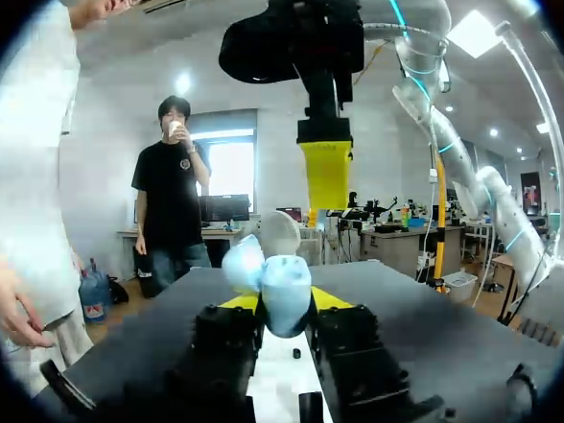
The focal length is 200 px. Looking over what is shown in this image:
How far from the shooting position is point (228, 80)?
203.9 cm

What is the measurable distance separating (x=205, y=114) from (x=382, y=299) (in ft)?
10.777

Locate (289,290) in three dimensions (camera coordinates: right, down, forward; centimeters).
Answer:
(0.3, 3.9, 9.5)

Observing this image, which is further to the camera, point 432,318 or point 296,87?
point 296,87

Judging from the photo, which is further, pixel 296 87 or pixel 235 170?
pixel 235 170

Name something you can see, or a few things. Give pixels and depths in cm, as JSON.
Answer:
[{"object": "case", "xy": [284, 283], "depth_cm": 9.6}]

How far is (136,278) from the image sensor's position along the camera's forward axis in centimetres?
216.3

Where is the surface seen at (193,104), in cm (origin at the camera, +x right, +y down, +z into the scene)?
(-128.6, -155.1, 241.7)

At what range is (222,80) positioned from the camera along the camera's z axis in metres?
2.028

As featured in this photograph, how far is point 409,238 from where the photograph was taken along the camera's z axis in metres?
1.413

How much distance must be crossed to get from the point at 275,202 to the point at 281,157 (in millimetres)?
650

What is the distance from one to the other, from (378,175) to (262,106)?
199.5cm

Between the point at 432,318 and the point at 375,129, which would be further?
the point at 375,129

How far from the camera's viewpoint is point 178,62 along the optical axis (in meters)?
1.575

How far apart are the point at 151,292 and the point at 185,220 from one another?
54.39 inches

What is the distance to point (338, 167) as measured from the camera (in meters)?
0.096

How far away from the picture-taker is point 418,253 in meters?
1.415

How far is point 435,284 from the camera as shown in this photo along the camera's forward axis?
2.500ft
